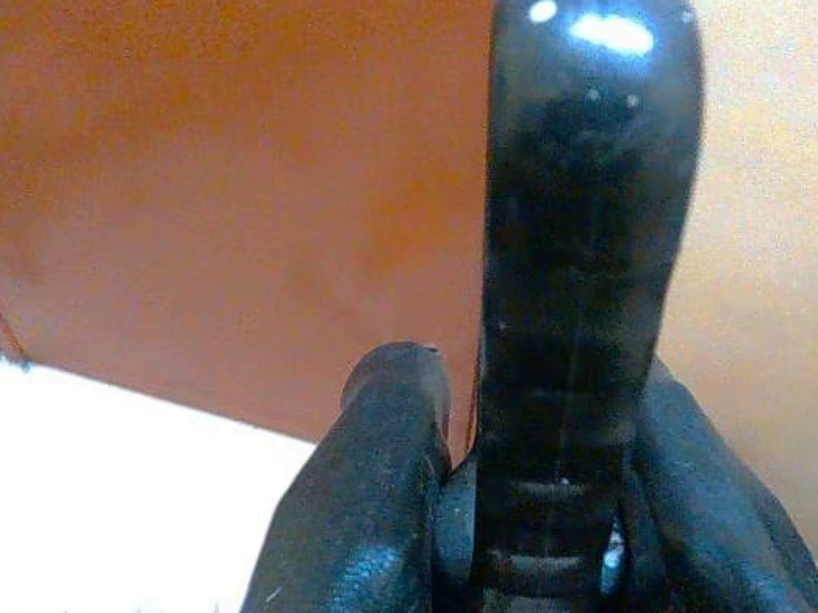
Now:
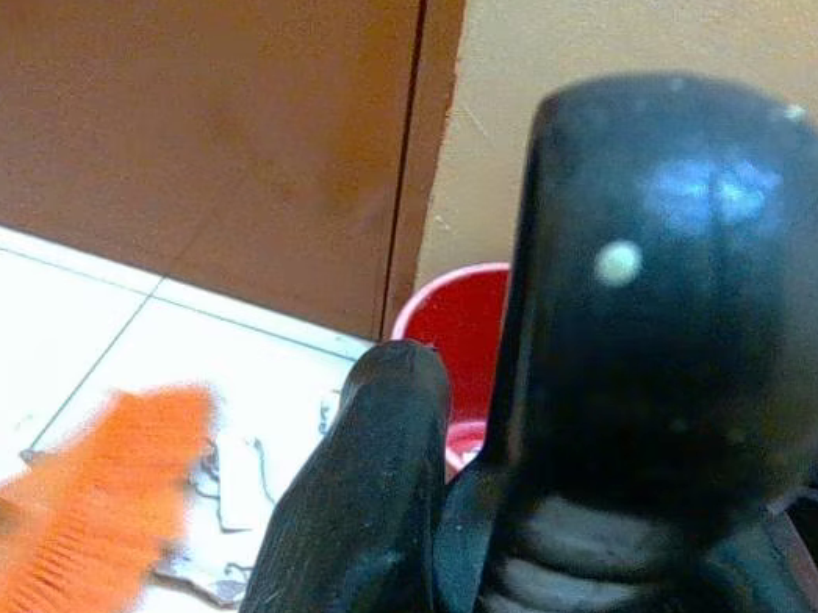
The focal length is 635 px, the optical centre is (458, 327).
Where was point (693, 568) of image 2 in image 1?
on the gripper
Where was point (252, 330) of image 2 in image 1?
hidden
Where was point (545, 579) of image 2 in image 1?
moved
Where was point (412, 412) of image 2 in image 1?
on the gripper
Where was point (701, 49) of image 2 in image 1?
[776, 217]
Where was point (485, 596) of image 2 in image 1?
on the gripper
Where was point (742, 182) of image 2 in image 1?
moved
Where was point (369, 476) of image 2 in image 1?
on the gripper
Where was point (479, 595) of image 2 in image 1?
on the gripper
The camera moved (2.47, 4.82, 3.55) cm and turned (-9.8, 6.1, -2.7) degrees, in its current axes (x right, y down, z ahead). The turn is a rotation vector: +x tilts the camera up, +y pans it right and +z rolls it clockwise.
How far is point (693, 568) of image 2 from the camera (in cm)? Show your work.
Same point in image 1: it moves with the camera, so can't triangulate
Estimated depth ≈ 6.1 cm
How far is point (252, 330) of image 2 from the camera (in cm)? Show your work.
Same point in image 1: hidden, so can't triangulate
Estimated depth ≈ 88.7 cm
